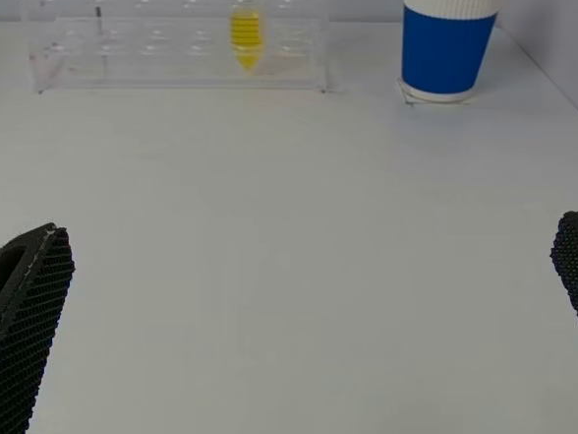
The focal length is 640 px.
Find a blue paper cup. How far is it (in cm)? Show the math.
Position in the image: (448, 9)
Edges: (403, 29), (490, 32)
Span in pixels = sqrt((490 - 403)**2 + (32 - 29)**2) = 87 px
Real span ~ 6.2 cm
Distance = focal length * real span / span in pixels = 640 * 6.2 / 87 = 45.6 cm
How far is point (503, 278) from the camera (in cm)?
33.8
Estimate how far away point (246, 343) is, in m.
0.299
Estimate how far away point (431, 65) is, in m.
0.487
